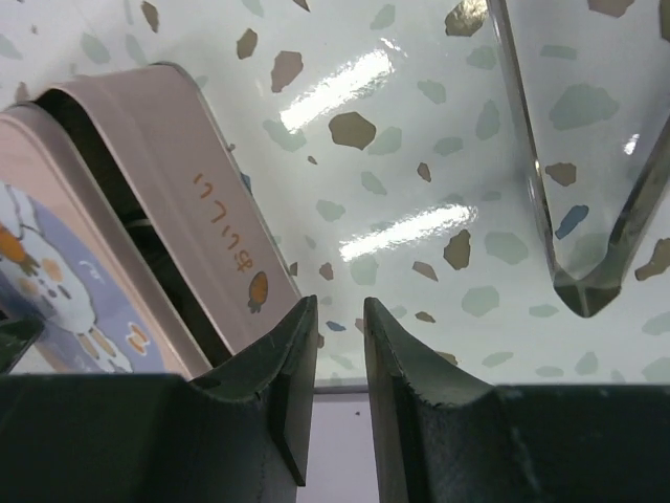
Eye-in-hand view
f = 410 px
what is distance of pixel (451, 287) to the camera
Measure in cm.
Looks like 19.5 centimeters.
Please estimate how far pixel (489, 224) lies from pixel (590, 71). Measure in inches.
Looks like 2.5 inches.
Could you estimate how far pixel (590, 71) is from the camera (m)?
Maybe 0.132 meters.
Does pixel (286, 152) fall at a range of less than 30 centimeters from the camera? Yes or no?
yes
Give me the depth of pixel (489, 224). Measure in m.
Somewhere near 0.172 meters.
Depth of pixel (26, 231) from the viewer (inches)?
Somewhere near 7.8 inches.
